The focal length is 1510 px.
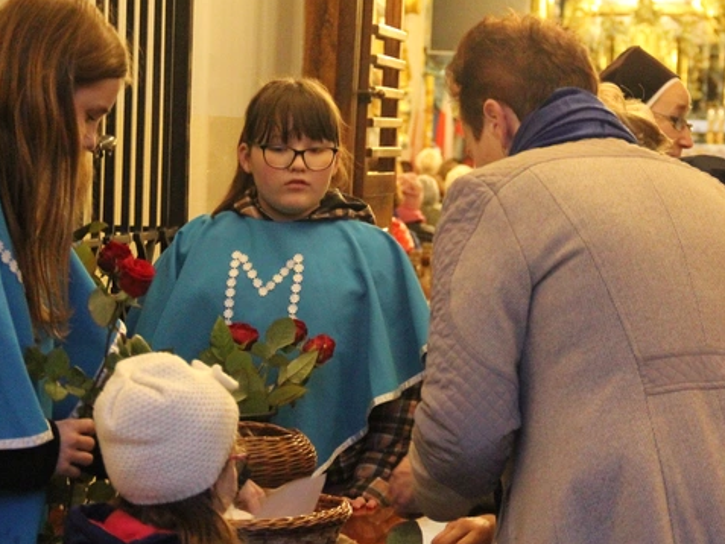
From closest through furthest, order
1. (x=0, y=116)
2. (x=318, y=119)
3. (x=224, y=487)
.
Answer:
(x=224, y=487) < (x=0, y=116) < (x=318, y=119)

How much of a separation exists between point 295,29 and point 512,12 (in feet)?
11.9

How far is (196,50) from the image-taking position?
5.16 m

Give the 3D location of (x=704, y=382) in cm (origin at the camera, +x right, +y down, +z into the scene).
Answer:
(46, 15, 204)

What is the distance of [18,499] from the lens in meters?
2.15

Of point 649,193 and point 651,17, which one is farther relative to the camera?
point 651,17

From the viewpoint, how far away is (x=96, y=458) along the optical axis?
2.25 m

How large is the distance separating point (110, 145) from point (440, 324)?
96cm

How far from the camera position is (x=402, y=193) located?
933 cm

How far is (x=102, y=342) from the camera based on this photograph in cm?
246

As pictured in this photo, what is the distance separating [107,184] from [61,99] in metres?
2.09

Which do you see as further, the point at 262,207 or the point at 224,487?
the point at 262,207

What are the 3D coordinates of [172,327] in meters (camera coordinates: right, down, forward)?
(-0.39, 0.11, 3.11)

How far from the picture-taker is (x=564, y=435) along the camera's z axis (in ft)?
6.58

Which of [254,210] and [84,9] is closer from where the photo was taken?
[84,9]

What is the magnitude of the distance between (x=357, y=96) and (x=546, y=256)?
3.61m

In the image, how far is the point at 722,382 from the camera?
6.72 feet

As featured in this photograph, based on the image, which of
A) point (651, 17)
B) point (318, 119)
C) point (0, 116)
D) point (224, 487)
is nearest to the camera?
point (224, 487)

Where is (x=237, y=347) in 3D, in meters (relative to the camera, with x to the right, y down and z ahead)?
(-0.20, 0.12, 2.37)

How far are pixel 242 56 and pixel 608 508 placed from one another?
383 centimetres

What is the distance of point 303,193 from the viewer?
124 inches

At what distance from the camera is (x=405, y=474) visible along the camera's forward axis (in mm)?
2345

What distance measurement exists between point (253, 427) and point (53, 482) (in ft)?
1.02
